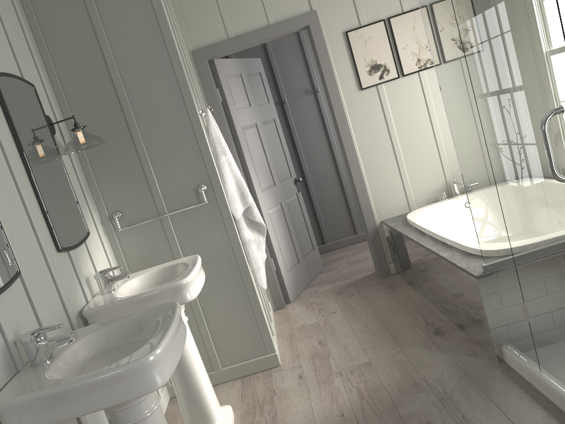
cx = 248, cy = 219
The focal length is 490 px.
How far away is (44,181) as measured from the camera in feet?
7.54

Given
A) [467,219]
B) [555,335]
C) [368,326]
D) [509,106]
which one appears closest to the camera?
[509,106]

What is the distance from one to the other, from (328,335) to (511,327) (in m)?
1.28

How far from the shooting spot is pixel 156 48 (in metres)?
2.81

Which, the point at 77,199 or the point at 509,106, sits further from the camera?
the point at 77,199

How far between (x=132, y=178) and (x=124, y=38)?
0.81m

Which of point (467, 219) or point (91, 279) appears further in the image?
point (467, 219)

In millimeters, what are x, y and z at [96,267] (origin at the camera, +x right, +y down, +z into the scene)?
(-813, 256, 2615)

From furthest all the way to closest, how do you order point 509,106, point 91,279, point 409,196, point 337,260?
point 337,260 → point 409,196 → point 91,279 → point 509,106

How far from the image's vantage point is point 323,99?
5.13 metres

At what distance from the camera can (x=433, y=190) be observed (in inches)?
156

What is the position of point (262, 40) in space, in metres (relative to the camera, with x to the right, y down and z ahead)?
(0.11, -1.39, 3.79)

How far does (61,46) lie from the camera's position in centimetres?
281

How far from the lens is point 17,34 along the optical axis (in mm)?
2573

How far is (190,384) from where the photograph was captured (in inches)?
97.6

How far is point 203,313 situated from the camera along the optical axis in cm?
306

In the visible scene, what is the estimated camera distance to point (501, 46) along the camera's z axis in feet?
5.34

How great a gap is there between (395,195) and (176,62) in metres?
2.11

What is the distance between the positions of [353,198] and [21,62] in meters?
3.68

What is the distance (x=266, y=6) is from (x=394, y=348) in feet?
8.67

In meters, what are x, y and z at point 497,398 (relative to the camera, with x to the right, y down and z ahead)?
(1.10, 0.79, 2.15)

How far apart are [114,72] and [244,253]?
1.32 m
